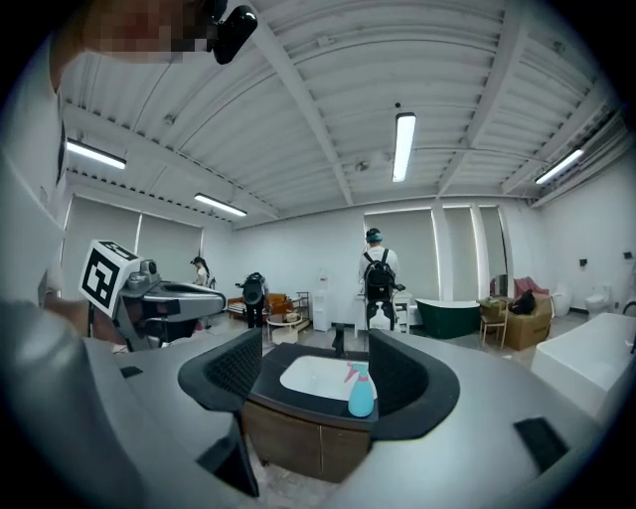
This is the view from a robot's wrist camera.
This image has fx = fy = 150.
- Checking: how far is the surface at [349, 175] from my camera right now (metres)?
- 2.36 metres
- The surface at [327, 233] — depth (metres)?
- 3.37 metres
- In three-dimensional space, how far apart are the surface at [319, 248] and the surface at [327, 233] (metres)?
- 0.38 metres
